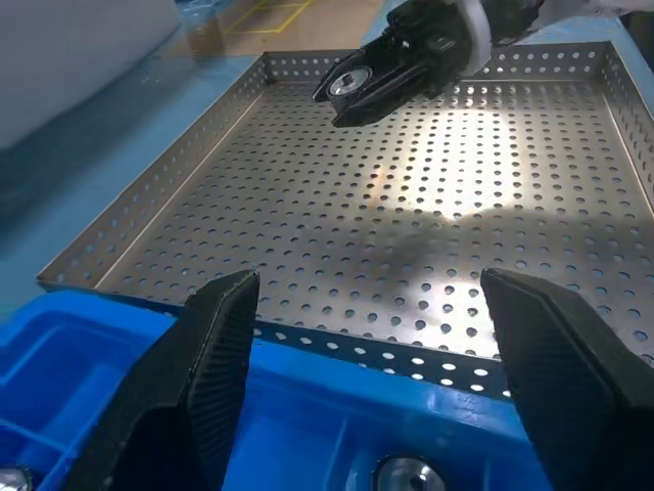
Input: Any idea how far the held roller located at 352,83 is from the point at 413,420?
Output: 23 cm
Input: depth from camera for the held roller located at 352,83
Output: 29 cm
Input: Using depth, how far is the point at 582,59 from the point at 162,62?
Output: 60 cm
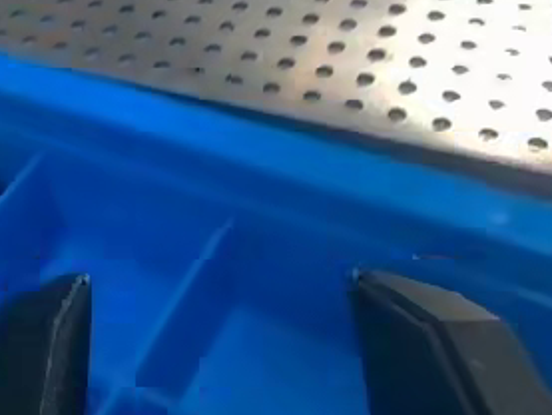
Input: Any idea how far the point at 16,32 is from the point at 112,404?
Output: 22 cm
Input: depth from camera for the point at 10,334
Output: 8 cm
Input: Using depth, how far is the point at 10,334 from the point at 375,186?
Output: 10 cm
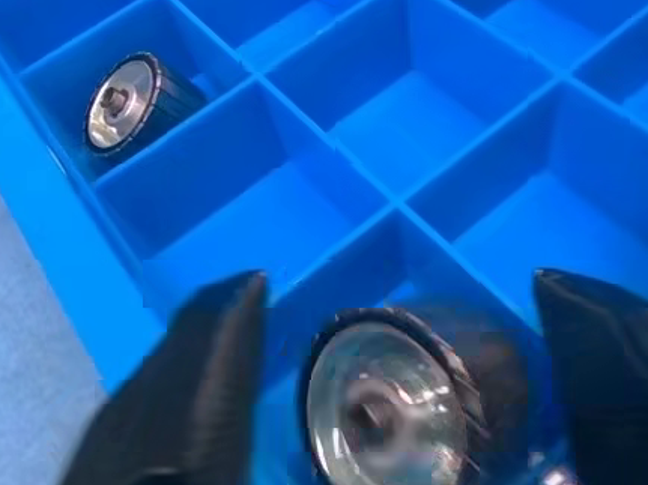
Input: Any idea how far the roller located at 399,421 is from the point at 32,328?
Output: 13 cm
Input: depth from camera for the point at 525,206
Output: 15 cm
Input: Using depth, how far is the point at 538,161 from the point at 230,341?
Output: 10 cm
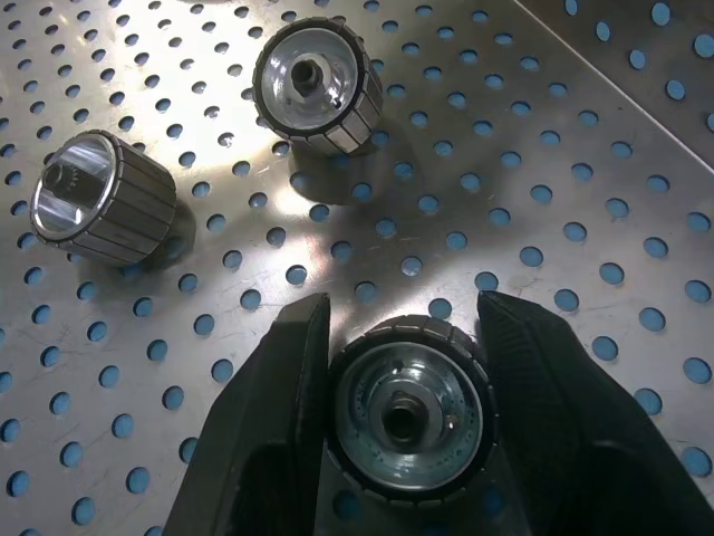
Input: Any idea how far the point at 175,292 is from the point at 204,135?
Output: 6 cm
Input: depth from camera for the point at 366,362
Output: 10 cm
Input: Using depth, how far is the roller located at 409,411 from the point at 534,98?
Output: 10 cm
